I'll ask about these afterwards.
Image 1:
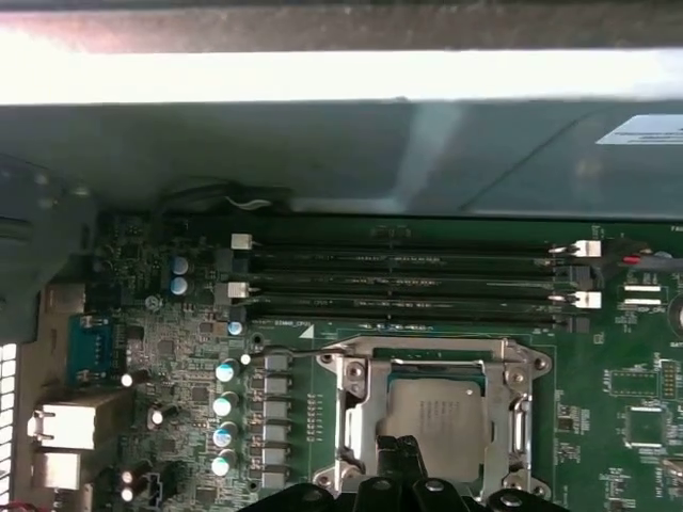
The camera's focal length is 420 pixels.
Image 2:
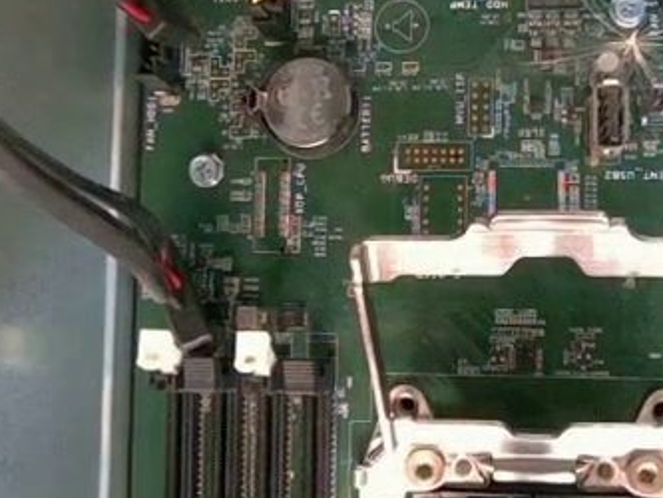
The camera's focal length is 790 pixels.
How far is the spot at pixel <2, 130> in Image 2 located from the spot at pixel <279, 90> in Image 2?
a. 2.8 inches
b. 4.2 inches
a
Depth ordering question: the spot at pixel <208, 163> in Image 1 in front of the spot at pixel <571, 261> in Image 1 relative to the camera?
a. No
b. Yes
b
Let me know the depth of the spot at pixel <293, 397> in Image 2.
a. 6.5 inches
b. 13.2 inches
a
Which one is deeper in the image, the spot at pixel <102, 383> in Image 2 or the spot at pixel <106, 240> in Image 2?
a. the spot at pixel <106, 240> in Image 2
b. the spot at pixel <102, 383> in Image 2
b
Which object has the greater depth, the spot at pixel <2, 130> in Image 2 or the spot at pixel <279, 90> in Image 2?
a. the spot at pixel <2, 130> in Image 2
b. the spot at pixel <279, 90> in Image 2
b
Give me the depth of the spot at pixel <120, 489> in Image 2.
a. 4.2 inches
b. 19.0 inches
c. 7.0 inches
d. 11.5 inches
c
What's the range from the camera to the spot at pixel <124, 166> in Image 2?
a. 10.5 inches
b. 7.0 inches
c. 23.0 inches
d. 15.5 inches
b
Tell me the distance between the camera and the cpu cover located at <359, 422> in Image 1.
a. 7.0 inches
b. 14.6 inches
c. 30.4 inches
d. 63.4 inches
a
